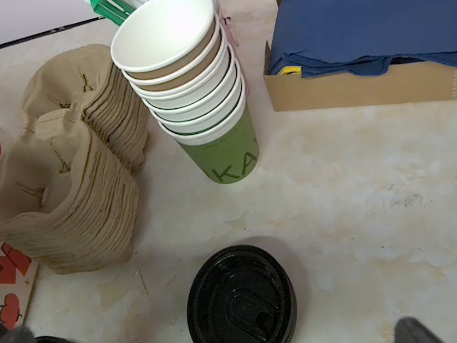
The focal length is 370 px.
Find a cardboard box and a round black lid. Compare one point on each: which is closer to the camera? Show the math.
Cardboard box: at (419, 81), depth ~ 36.2 cm
Round black lid: at (241, 298), depth ~ 32.1 cm
Comparison: 32.1 < 36.2
Closer to the camera: round black lid
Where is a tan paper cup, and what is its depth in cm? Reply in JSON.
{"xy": [201, 85], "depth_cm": 28.5}
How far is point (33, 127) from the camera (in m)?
0.38
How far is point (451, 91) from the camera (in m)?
0.36
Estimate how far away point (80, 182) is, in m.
0.31
